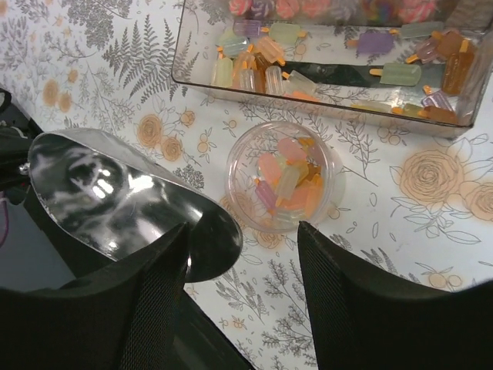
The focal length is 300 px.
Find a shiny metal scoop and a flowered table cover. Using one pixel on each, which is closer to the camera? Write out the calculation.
Shiny metal scoop: at (112, 198), depth: about 15.4 cm
Flowered table cover: at (86, 63), depth: about 41.0 cm
Compare the depths: 15.4 < 41.0
Answer: shiny metal scoop
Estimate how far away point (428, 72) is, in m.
0.22
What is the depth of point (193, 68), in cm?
32.7
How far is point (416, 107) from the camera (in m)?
0.22
